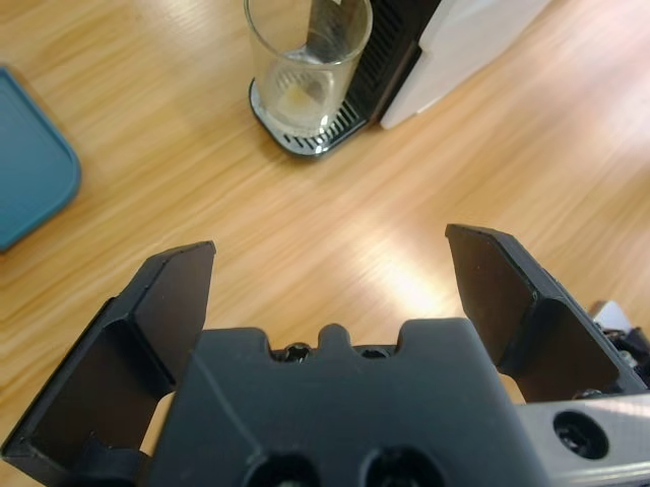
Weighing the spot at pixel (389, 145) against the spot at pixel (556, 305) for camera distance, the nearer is the spot at pixel (556, 305).
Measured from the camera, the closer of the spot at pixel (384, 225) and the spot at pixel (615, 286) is the spot at pixel (384, 225).
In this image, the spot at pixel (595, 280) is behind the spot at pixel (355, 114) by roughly 61 millimetres.
